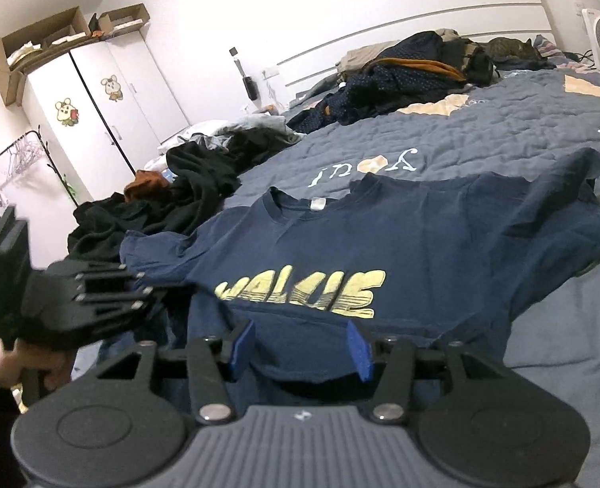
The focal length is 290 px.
the headboard near x=385, y=33 camera range (m):
1.296
depth to the navy T-shirt near x=385, y=243 (m):
0.313
lens-to-blue quilt near x=484, y=120 distance (m):
0.481
the spot at pixel x=240, y=120 z-depth (m):
0.855
distance from camera to the spot at pixel x=99, y=40 (m):
1.604
the spot at pixel x=515, y=386 camera range (m):
0.053
farther one between the spot at pixel x=381, y=91 and the spot at pixel x=244, y=195:
spot at pixel x=381, y=91
range to the spot at pixel x=423, y=82 (m):
0.728
